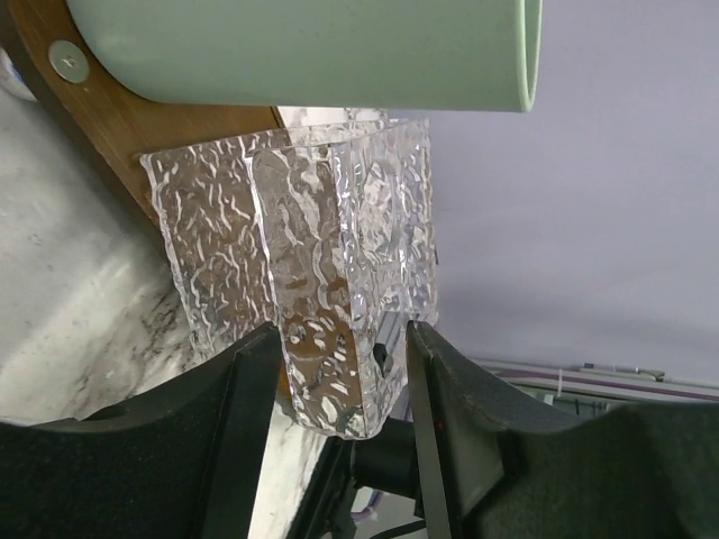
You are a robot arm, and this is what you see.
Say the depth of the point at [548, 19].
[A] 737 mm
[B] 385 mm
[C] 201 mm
B

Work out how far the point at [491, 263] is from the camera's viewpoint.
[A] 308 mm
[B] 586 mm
B

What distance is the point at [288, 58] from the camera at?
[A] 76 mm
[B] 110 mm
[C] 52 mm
B

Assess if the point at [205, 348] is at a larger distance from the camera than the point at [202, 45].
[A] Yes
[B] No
A

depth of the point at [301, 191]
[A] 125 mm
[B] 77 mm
A

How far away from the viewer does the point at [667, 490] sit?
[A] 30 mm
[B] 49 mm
A

